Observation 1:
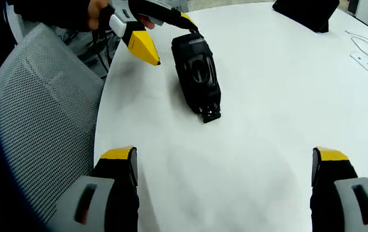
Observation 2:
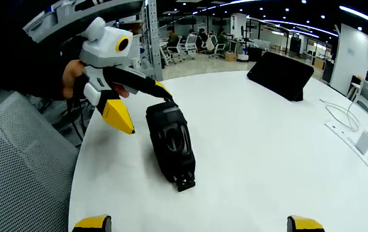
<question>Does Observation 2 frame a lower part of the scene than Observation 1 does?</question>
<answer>no</answer>
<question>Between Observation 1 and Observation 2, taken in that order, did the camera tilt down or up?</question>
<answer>up</answer>
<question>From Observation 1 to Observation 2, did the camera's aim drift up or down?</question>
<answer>up</answer>
